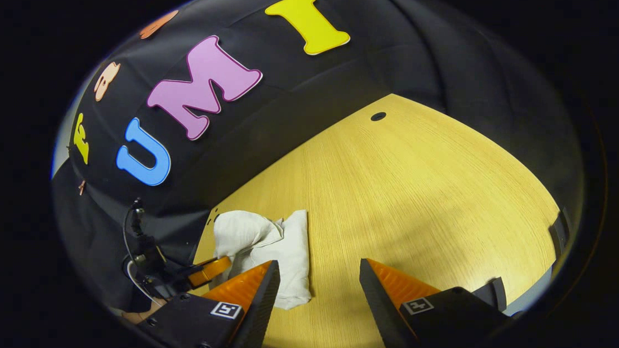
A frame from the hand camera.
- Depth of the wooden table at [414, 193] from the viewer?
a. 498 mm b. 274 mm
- b
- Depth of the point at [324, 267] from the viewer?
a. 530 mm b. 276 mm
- b
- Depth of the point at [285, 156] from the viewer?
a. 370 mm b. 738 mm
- b
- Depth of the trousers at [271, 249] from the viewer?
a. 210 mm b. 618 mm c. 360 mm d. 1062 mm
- c
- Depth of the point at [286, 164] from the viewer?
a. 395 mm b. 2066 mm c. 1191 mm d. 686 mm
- d
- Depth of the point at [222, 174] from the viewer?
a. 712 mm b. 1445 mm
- a
